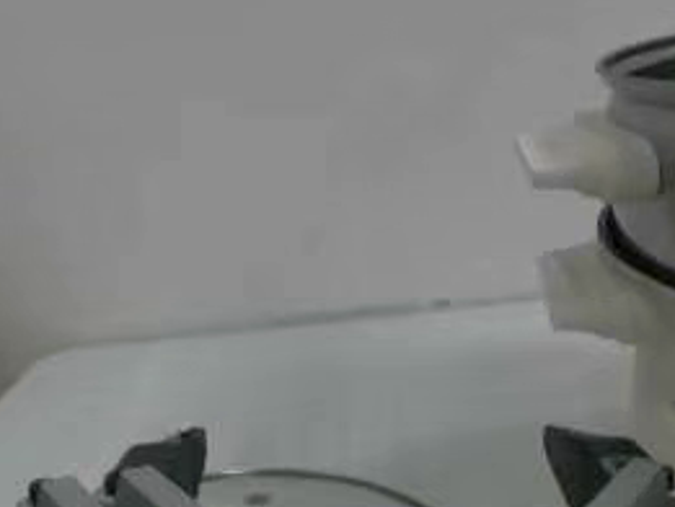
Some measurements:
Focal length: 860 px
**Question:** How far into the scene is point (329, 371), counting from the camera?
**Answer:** About 63.0 centimeters.

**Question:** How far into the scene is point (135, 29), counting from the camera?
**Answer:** About 67.1 centimeters.

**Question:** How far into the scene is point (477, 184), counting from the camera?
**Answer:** About 69.1 centimeters.

